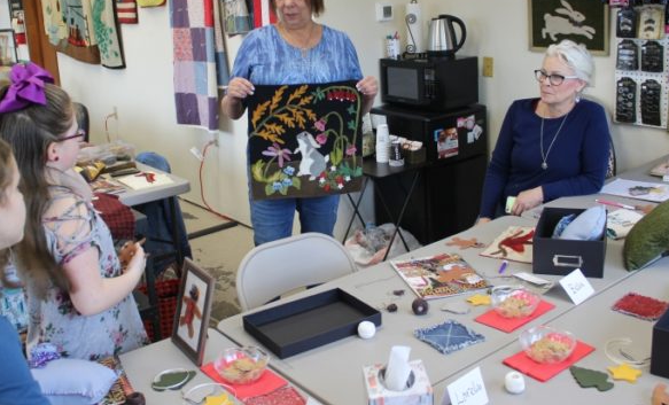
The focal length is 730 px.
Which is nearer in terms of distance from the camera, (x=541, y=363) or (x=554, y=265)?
(x=541, y=363)

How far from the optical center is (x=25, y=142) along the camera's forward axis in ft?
5.93

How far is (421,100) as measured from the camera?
398 centimetres

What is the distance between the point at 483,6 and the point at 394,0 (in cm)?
53

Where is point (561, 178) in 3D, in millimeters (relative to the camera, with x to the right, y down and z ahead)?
(943, -100, 3017)

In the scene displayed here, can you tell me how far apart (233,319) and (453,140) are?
2.35m

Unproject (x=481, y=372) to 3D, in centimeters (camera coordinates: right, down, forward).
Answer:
(34, 39, 167)

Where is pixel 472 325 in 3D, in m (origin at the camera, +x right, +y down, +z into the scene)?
(0.36, 0.32, 1.90)

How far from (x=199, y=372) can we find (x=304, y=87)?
4.93 feet

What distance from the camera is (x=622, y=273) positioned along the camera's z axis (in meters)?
2.17

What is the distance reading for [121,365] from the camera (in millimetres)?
1761

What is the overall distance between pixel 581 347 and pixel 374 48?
2.82 meters

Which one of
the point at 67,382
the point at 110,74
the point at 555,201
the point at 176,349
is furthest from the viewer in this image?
the point at 110,74

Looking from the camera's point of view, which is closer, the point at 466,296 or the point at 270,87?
the point at 466,296

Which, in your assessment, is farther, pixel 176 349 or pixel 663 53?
pixel 663 53

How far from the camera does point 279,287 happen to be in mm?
2361

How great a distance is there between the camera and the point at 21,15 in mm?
8889

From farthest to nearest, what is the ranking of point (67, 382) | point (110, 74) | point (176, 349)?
point (110, 74) → point (176, 349) → point (67, 382)

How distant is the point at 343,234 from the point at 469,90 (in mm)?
1132

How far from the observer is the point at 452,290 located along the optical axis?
2102 mm

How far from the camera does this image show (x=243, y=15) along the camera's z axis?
446cm

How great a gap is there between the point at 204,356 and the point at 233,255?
9.79 ft

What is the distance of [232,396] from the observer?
5.35 feet
